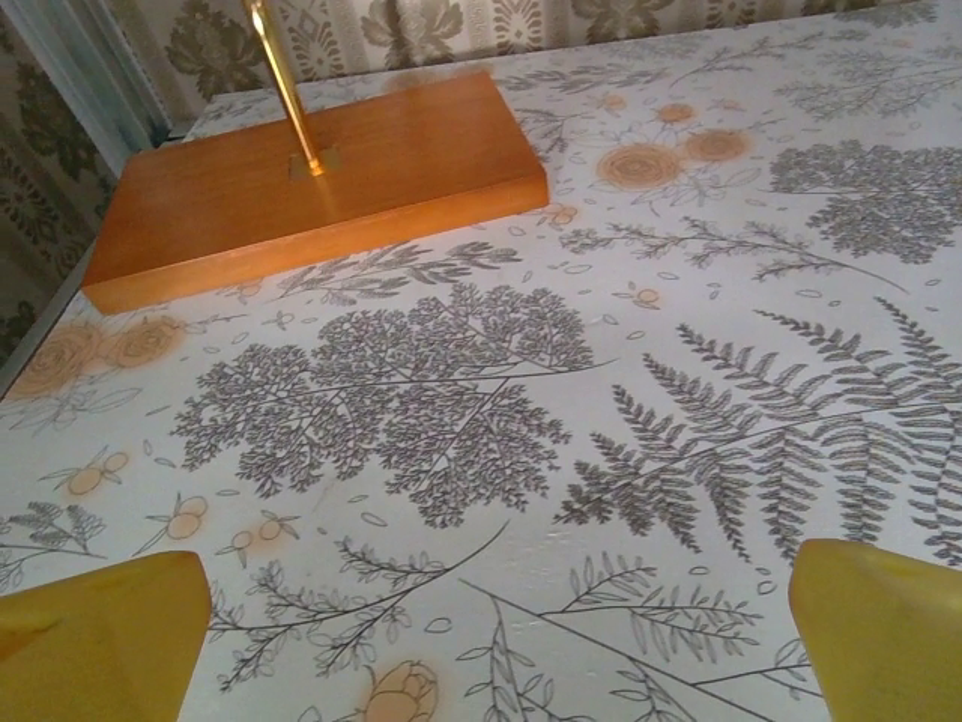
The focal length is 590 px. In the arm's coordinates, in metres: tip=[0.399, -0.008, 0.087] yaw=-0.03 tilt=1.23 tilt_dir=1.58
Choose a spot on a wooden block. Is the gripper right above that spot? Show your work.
Wooden block: pixel (298, 179)
Spot straight below the gripper: (531, 696)
Gap right in the picture ≈ -0.101 m
Gap up in the picture ≈ 0.226 m
Picture right, in the arm's axes = (cos(yaw), sin(yaw)) = (cos(-0.03), sin(-0.03)) = (1.000, -0.030)
Picture up, in the arm's axes = (-sin(yaw), cos(yaw)) = (0.030, 1.000)
Move = gap right * picture right + gap up * picture up = -0.101 * (1.000, -0.030) + 0.226 * (0.030, 1.000) = (-0.094, 0.229) m
Target = tip + move = (0.399, -0.008) + (-0.094, 0.229) = (0.305, 0.221) m
Distance to move = sqrt((-0.094)^2 + 0.229^2) = 0.248 m
Lined up (within 0.02 m)? 0.248 >= 0.02, so no
